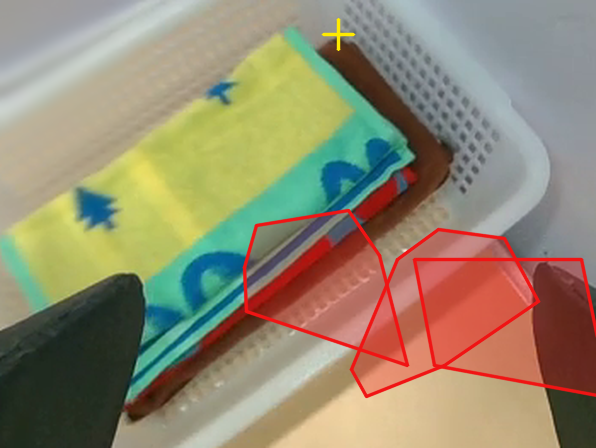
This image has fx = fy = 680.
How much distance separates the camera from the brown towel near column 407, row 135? In camera coordinates, the brown towel near column 407, row 135 has a depth of 467 millimetres.
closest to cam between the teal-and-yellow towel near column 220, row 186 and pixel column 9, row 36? Looking at the teal-and-yellow towel near column 220, row 186 and pixel column 9, row 36, what sits nearer the lens is the teal-and-yellow towel near column 220, row 186.
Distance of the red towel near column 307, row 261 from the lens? The red towel near column 307, row 261 appears at a camera distance of 454 millimetres.
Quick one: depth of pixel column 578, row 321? The distance between the lens and pixel column 578, row 321 is 116 millimetres.
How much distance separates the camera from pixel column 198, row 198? Pixel column 198, row 198 is at a depth of 465 millimetres.
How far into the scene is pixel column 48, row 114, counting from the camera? From the viewpoint of this photo, pixel column 48, row 114 is 467 millimetres away.
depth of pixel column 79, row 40 The depth of pixel column 79, row 40 is 614 millimetres.
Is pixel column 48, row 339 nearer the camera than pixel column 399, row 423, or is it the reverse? The nearer to the camera, of pixel column 48, row 339 and pixel column 399, row 423, is pixel column 48, row 339.
